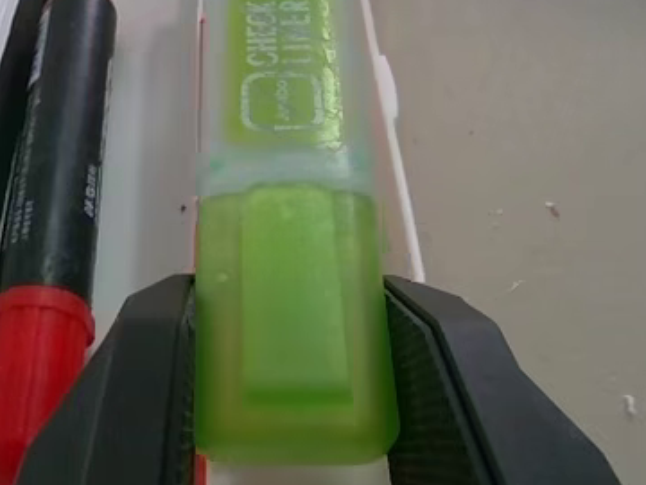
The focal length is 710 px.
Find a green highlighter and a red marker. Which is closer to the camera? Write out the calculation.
Green highlighter: pixel (293, 365), depth: about 8.9 cm
Red marker: pixel (42, 326), depth: about 12.1 cm
Comparison: 8.9 < 12.1
Answer: green highlighter
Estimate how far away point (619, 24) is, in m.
0.180
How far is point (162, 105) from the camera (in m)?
0.182
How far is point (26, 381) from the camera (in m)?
0.116
